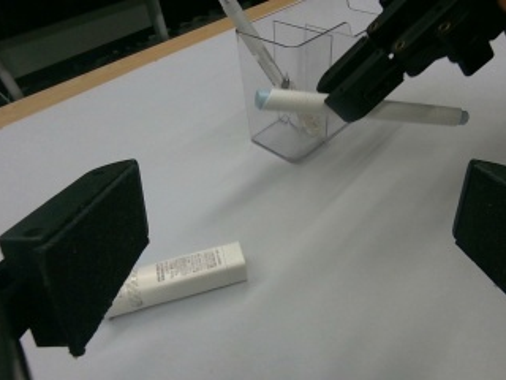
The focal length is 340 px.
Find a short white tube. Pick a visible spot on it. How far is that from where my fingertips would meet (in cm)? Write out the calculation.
Where the fingertips would meet: pixel (305, 196), depth ≈ 11.2 cm
Short white tube: pixel (181, 277), depth ≈ 20.1 cm
Ahead = object depth - fingertip depth = 20.1 - 11.2 = 8.9 cm
Right of the fingertips ≈ -6.5 cm
Down from the fingertips ≈ 4.9 cm
Straight-line distance = √(ahead² + right² + down²) = √(8.9² + (-6.5)² + 4.9²) = 12.1 cm
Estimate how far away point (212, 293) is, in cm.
21.6
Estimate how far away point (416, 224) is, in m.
0.243
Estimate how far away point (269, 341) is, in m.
0.192
